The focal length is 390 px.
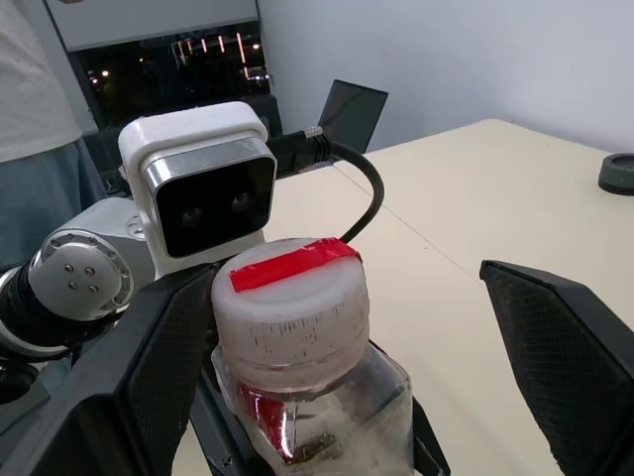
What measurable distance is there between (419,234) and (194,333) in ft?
1.411

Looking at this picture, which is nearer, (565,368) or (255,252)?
(565,368)

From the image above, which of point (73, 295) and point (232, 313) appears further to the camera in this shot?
point (73, 295)

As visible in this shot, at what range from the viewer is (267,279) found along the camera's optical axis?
3.51 inches

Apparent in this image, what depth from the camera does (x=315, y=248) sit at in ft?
0.312

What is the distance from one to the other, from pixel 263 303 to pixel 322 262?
0.057 ft

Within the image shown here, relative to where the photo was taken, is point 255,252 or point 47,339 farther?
point 47,339

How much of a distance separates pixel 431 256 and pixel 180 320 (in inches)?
15.82

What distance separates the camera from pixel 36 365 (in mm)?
269

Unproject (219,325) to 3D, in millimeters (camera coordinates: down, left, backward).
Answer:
(19, 20, -90)

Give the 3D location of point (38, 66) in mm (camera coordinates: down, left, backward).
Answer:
(-323, 496, -722)

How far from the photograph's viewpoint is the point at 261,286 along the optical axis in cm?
8.8

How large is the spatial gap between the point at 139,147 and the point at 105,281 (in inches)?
4.79

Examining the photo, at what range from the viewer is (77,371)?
0.060 m

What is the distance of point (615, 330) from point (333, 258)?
0.179 ft

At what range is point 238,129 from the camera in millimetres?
126

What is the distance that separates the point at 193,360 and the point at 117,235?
0.143 m

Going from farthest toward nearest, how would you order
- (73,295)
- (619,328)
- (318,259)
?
(73,295) → (318,259) → (619,328)

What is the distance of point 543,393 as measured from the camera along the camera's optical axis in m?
0.077

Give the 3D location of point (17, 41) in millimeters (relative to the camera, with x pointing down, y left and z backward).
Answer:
(-354, 511, -692)

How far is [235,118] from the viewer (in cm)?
12.2

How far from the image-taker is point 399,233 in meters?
0.487

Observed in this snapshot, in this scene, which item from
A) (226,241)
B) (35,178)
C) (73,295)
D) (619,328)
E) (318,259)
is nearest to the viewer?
(619,328)
